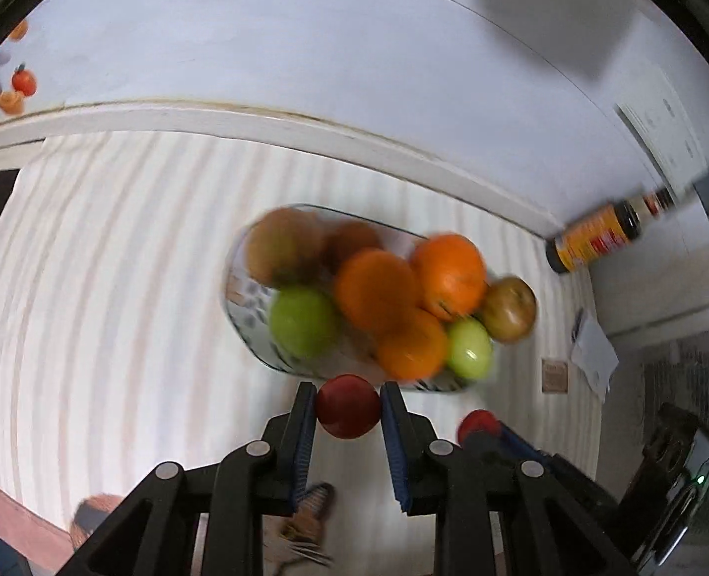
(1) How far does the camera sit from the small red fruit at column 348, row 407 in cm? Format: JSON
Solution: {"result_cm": 11.1}
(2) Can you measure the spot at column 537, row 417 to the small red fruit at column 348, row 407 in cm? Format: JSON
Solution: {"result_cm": 35.1}
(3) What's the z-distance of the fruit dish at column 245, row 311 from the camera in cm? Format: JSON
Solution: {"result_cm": 23.8}
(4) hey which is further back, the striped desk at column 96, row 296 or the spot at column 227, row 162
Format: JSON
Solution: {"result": "spot at column 227, row 162"}
